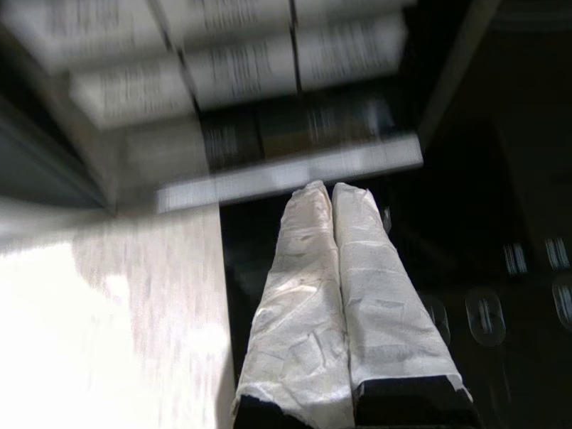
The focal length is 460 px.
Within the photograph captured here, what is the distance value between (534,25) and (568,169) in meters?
0.069

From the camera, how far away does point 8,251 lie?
0.619 ft

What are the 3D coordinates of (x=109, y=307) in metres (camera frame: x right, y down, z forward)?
(-0.068, 0.036, 0.176)

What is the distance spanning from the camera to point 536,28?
20.0cm

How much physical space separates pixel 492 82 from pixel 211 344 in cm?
15.5

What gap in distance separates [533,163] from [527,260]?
4.0cm

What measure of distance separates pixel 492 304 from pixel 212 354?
102 millimetres

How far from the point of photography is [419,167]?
0.599ft

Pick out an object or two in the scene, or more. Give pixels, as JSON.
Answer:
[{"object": "blurred keypad buttons", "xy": [241, 71]}]

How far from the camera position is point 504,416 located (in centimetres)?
15.0

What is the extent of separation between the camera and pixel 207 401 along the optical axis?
0.162 meters

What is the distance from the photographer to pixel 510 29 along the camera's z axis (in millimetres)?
200

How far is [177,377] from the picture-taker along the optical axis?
16.6cm

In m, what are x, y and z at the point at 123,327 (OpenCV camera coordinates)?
(-0.062, 0.043, 0.173)

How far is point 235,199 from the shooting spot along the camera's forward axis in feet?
0.611
